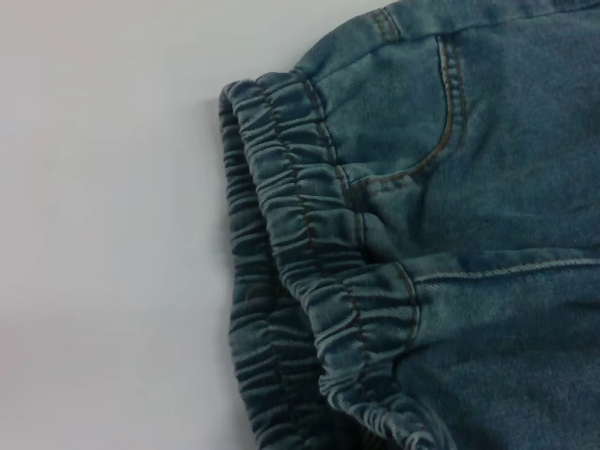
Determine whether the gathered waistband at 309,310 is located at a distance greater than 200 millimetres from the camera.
yes
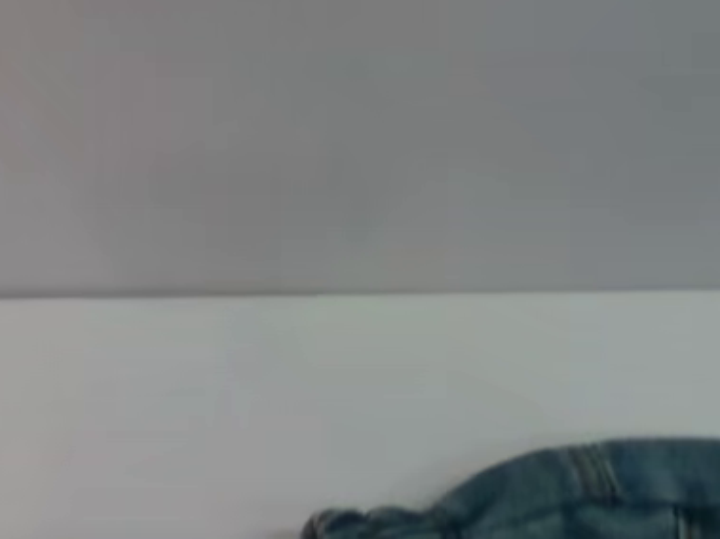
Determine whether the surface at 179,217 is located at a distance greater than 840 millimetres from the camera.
no
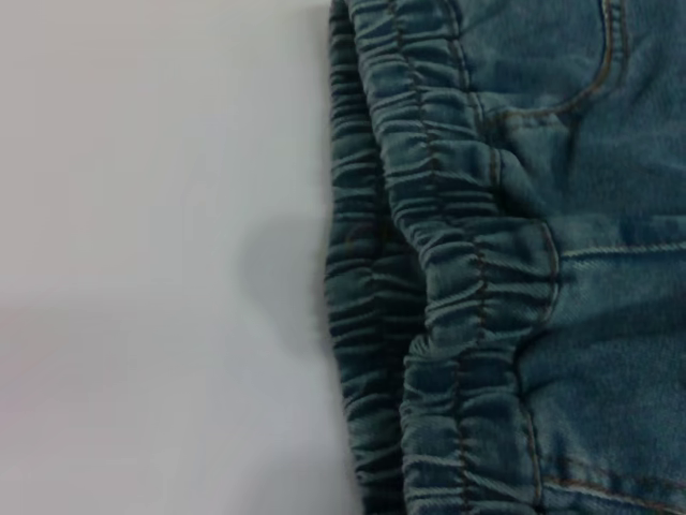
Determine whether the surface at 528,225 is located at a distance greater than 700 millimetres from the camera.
no
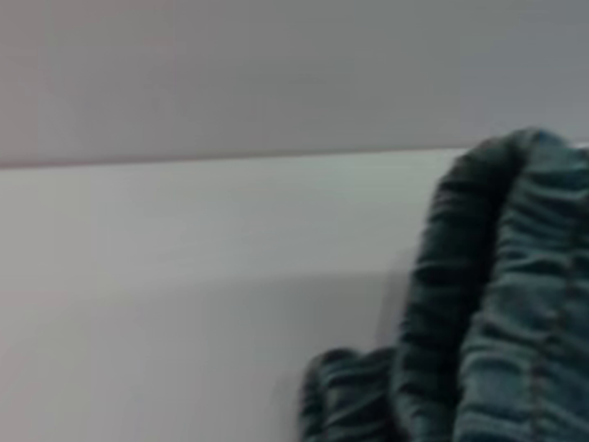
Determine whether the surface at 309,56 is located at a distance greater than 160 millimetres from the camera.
yes
